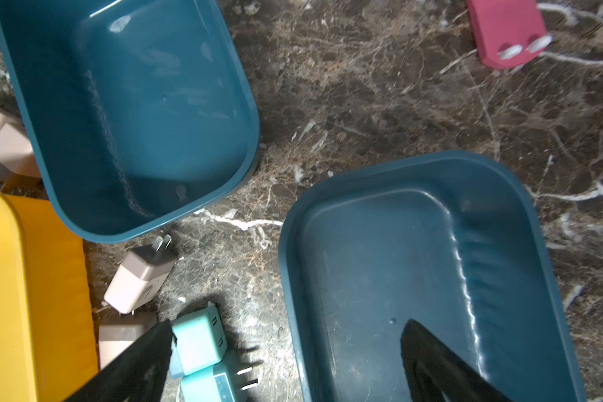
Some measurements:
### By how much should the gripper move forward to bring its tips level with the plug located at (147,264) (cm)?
8.4cm

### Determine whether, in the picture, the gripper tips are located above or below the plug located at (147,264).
below

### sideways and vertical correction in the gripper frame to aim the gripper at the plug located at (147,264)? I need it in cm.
left 11.2cm; down 4.2cm

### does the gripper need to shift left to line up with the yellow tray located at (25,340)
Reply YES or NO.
YES

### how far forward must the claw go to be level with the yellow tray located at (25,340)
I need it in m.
0.044m

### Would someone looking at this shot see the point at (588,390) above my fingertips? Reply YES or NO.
NO

